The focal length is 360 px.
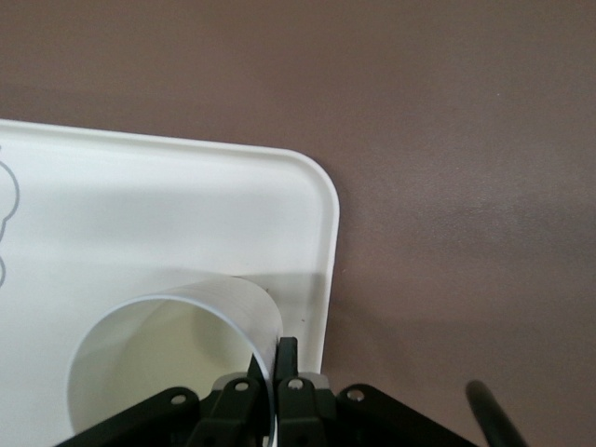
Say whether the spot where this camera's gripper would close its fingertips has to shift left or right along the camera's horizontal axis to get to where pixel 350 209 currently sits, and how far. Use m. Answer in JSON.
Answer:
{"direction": "right", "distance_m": 0.039}

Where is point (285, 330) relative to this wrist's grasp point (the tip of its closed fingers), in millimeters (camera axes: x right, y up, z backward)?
(2, 0, -41)

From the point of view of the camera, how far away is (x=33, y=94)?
0.677ft

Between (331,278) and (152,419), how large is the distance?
11.6cm

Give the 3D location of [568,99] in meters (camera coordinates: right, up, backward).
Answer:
(0.148, 0.070, -0.197)

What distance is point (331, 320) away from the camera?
20.7 centimetres

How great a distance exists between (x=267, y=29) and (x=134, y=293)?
169 mm

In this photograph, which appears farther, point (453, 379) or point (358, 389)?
point (453, 379)

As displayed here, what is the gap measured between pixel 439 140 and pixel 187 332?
17.7 cm

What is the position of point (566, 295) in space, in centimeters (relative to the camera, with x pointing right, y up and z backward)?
(15.1, -4.0, -20.2)

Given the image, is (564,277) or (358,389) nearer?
(358,389)

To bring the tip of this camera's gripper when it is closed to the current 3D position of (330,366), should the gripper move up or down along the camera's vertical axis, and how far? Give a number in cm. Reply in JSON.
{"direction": "down", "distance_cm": 2.2}

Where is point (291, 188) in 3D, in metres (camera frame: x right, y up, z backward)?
(-0.005, 0.020, -0.199)

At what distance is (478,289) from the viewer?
203 mm

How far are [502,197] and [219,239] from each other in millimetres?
161

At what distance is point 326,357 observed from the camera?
0.208 metres

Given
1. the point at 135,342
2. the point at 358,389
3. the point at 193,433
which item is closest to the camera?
the point at 193,433

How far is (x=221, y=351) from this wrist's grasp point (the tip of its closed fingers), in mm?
54

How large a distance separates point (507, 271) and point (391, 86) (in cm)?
12.3

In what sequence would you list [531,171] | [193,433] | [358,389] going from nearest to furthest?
1. [193,433]
2. [358,389]
3. [531,171]

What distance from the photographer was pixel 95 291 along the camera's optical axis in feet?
0.684

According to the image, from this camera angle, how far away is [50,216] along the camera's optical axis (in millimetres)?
207

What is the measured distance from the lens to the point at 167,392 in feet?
0.363

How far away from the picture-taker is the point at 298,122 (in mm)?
202

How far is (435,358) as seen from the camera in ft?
0.676

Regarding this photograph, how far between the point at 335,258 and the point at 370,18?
135mm
